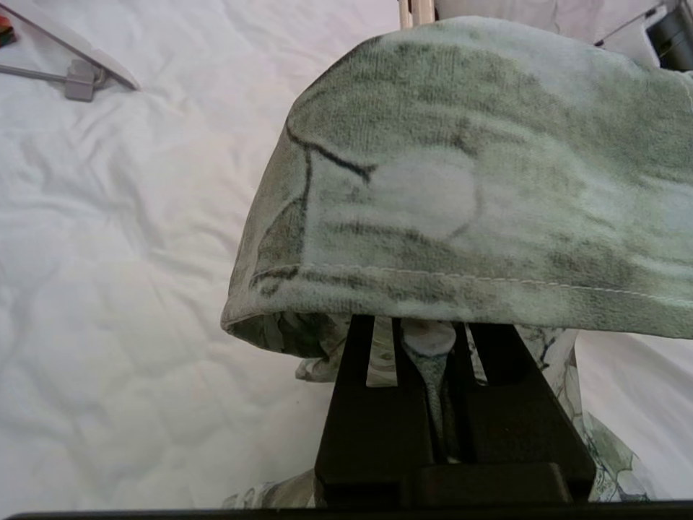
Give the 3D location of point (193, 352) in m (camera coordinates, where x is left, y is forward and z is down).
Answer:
(0.124, 0.387, 0.075)

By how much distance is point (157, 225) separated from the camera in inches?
18.05

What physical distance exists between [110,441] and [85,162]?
30.2 cm

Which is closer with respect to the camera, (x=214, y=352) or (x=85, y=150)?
(x=214, y=352)

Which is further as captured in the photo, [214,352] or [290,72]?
[290,72]

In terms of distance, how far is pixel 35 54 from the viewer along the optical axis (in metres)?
0.603

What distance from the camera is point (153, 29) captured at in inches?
25.62

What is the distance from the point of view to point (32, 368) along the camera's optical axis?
36.5 centimetres

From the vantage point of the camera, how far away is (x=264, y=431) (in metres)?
0.353

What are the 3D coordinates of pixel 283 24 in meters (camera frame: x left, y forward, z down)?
(0.091, 0.691, -0.341)

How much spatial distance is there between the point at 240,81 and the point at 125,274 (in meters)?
0.309

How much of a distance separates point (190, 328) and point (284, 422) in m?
0.114

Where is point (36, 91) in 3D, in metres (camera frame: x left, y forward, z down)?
(0.362, 0.569, -0.197)

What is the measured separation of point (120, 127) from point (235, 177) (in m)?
0.154

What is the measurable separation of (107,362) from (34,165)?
255 millimetres

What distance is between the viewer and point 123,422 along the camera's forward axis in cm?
35.2

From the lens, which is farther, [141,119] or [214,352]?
[141,119]

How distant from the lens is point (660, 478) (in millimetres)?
378

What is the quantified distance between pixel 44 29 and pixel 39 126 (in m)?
0.143

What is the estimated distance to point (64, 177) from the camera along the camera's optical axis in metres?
0.492

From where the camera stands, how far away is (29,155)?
50.8cm
